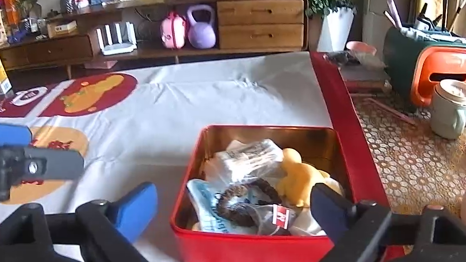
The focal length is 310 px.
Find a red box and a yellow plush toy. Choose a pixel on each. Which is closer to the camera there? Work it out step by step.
Red box: pixel (318, 146), depth ≈ 41.4 cm
Yellow plush toy: pixel (295, 187), depth ≈ 31.3 cm
Comparison: 31.3 < 41.4
Closer: yellow plush toy
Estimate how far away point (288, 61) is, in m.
0.670
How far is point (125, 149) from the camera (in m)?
0.492
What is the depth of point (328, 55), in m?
0.635
